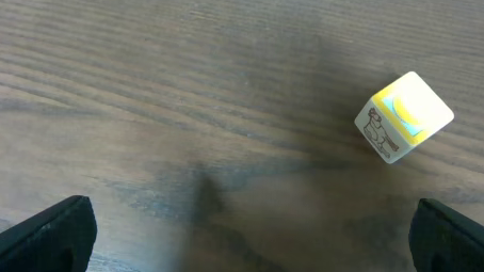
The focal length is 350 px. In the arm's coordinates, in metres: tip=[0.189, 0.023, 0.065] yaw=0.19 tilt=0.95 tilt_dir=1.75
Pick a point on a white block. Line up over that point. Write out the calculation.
White block: at (404, 114)
Spot straight below the gripper: (243, 243)
Offset right in the picture: about 0.074 m
Offset up in the picture: about 0.053 m
Picture right, in the arm's axes = (cos(yaw), sin(yaw)) = (cos(0.19), sin(0.19)) = (0.982, 0.189)
Picture up, in the arm's axes = (-sin(yaw), cos(yaw)) = (-0.189, 0.982)
Move = offset right * picture right + offset up * picture up = 0.074 * (0.982, 0.189) + 0.053 * (-0.189, 0.982) = (0.063, 0.066) m
Target = tip + move = (0.189, 0.023) + (0.063, 0.066) = (0.252, 0.089) m
Length of the move = sqrt(0.063^2 + 0.066^2) = 0.091 m
Lined up already (within 0.02 m)? 0.091 >= 0.02, so no
